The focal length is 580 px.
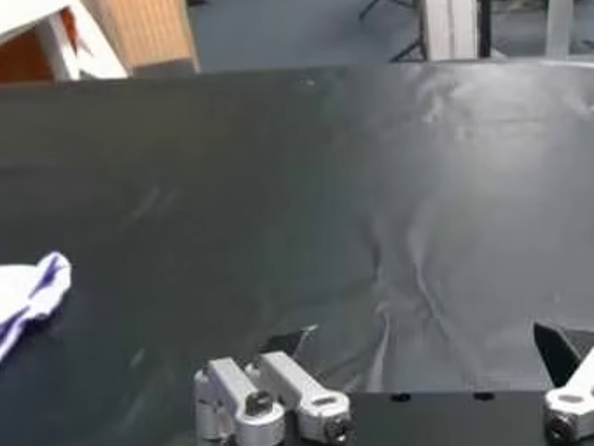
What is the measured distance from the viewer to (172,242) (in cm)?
43.2

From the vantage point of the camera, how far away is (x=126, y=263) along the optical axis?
1.381 feet

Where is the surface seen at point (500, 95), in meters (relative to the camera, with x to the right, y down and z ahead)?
(0.196, -0.123, 0.528)

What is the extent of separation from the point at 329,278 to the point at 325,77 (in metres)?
0.317

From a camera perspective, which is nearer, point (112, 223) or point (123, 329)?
point (123, 329)

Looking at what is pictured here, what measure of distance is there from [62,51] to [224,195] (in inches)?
40.06

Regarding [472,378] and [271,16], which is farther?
[271,16]

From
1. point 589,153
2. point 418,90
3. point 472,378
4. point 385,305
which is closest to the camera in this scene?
point 472,378

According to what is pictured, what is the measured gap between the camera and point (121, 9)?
2641 mm

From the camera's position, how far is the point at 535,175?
41.7cm

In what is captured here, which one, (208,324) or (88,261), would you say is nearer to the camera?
(208,324)

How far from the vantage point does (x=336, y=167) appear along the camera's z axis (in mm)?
475

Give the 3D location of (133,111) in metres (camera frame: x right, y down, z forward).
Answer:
(-0.164, -0.116, 0.627)

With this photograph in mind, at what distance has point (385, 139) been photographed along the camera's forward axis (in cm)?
49.9

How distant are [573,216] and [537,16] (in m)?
2.964

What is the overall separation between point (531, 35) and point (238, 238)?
9.014 ft

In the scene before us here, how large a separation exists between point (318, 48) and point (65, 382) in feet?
9.369

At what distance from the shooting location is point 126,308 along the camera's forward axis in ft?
1.260

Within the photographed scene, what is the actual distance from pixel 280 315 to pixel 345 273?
49 mm

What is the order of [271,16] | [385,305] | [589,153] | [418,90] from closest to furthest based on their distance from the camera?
[385,305]
[589,153]
[418,90]
[271,16]

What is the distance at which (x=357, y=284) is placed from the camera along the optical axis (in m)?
0.360

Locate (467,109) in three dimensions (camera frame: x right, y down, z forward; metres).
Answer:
(0.159, -0.106, 0.516)

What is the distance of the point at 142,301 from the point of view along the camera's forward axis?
38.6 cm
